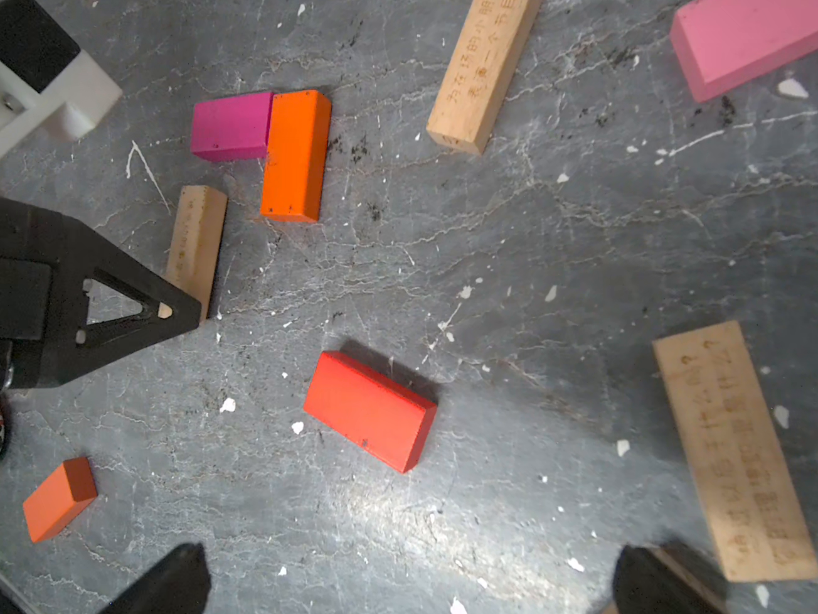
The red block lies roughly 10.1 cm from the fingertips.
